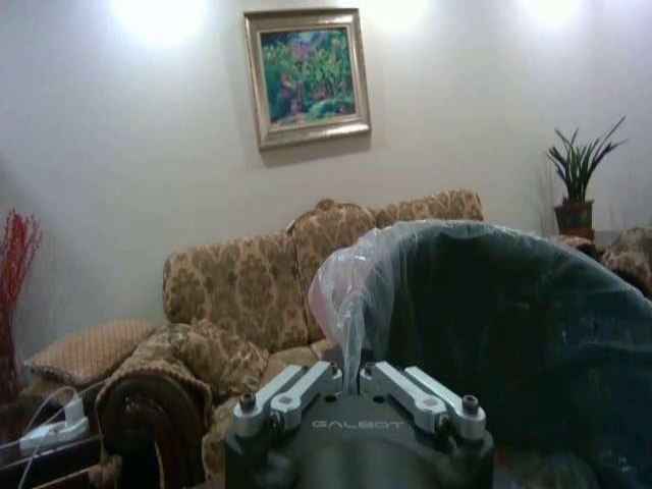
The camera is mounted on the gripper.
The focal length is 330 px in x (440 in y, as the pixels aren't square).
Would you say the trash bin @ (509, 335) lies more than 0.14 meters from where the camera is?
yes
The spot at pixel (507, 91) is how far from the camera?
~2.62 meters
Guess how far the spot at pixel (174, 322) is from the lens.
~1.74 meters
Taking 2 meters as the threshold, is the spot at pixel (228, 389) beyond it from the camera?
no
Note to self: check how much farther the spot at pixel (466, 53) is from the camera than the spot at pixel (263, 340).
~0.72 meters
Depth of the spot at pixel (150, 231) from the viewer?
~2.00 meters
